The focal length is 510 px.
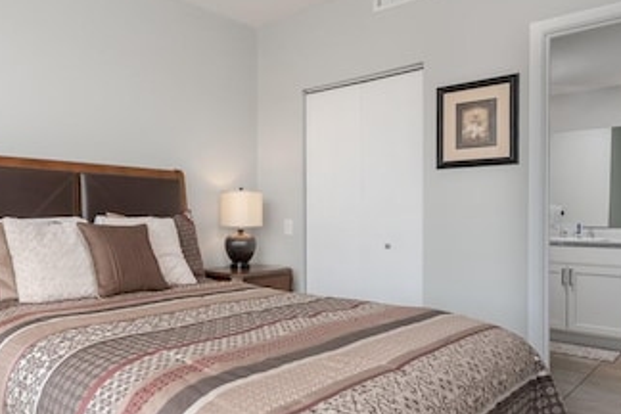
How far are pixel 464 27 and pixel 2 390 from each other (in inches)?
126

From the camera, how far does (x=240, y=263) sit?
3783 mm

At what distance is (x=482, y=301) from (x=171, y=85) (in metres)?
2.55

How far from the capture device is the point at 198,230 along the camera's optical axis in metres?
3.88

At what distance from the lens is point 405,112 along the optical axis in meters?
3.70

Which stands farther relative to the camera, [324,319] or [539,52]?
[539,52]

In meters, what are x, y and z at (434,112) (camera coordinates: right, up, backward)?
(0.75, 0.60, -3.51)

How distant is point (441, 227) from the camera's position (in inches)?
137

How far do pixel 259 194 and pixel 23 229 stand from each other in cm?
191

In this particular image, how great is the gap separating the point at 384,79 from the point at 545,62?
1021mm

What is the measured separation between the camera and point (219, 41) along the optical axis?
407cm

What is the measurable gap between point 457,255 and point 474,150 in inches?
26.0

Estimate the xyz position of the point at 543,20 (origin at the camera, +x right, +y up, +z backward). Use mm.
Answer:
(1238, 1025, -3151)

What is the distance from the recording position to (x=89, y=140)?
310cm

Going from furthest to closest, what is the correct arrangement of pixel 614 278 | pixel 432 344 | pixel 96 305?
pixel 614 278 → pixel 96 305 → pixel 432 344

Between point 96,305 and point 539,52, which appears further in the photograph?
point 539,52

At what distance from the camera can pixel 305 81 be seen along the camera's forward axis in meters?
4.14

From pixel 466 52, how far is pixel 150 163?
85.3 inches

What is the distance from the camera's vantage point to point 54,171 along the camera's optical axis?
9.05ft

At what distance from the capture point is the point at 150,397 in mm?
1109

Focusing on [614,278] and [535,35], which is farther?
[614,278]

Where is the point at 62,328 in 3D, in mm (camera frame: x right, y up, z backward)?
(-870, -427, -1629)

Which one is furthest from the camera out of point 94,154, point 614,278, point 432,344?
point 614,278
